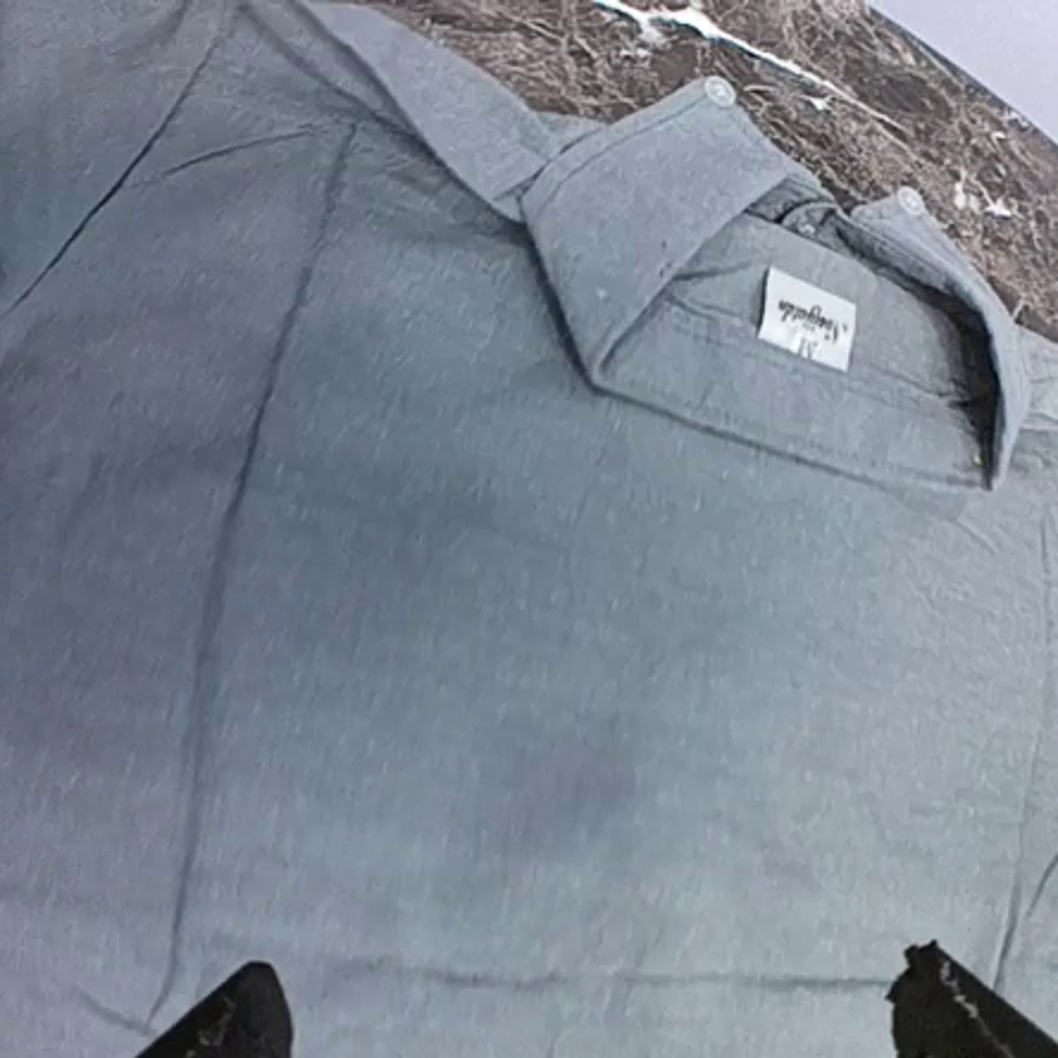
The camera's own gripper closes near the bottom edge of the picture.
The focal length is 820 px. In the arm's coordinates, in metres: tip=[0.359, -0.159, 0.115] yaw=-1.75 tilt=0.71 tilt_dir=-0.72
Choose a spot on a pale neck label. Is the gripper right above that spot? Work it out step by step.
Pale neck label: pixel (811, 322)
Where the gripper would land: (424, 875)
Offset right in the picture ~ 0.109 m
Offset up in the picture ~ 0.150 m
Picture right, in the arm's axes = (cos(yaw), sin(yaw)) = (cos(-1.75), sin(-1.75)) = (-0.178, -0.984)
Picture up, in the arm's axes = (-sin(yaw), cos(yaw)) = (0.984, -0.178)
Move = offset right * picture right + offset up * picture up = 0.109 * (-0.178, -0.984) + 0.150 * (0.984, -0.178) = (0.128, -0.134) m
Goal = tip + move = (0.359, -0.159) + (0.128, -0.134) = (0.487, -0.293) m
Distance to move = sqrt(0.128**2 + (-0.134)**2) = 0.185 m
Lined up (within 0.02 m)? 0.185 >= 0.02, so no
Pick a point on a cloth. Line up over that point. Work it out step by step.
Cloth: pixel (365, 584)
Where the gripper would land: (424, 875)
Offset right in the picture ~ -0.014 m
Offset up in the picture ~ 0.069 m
Picture right, in the arm's axes = (cos(yaw), sin(yaw)) = (cos(-1.75), sin(-1.75)) = (-0.178, -0.984)
Picture up, in the arm's axes = (-sin(yaw), cos(yaw)) = (0.984, -0.178)
Move = offset right * picture right + offset up * picture up = -0.014 * (-0.178, -0.984) + 0.069 * (0.984, -0.178) = (0.070, 0.001) m
Goal = tip + move = (0.359, -0.159) + (0.070, 0.001) = (0.429, -0.158) m
Distance to move = sqrt(0.070**2 + 0.001**2) = 0.070 m
Lined up to begin with (within 0.02 m)? 0.070 >= 0.02, so no
